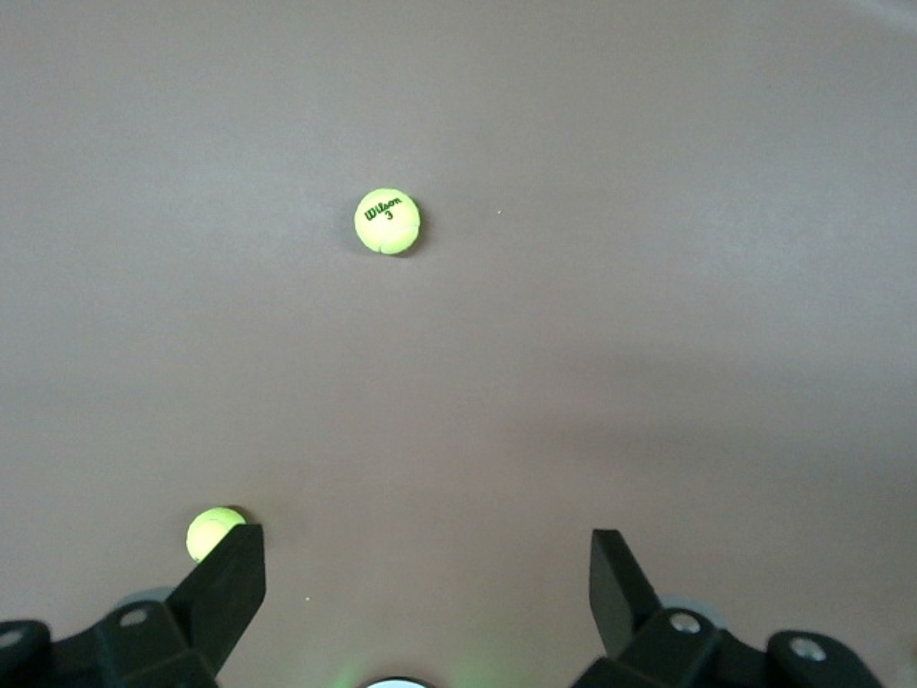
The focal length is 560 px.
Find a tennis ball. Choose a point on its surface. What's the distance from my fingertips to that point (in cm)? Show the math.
Where the fingertips would meet: pixel (428, 560), depth ≈ 16.4 cm
Tennis ball: pixel (387, 218), depth ≈ 57.4 cm
Forward = object depth − fingertip depth = 57.4 − 16.4 = 41.0 cm
Right of the fingertips ≈ -6.8 cm
Down from the fingertips ≈ -19.8 cm
Straight-line distance = √(forward² + right² + down²) = √(41.0² + (-6.8)² + (-19.8)²) = 46.0 cm
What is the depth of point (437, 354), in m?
0.651
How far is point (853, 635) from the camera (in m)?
0.690
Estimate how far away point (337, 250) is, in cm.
63.6
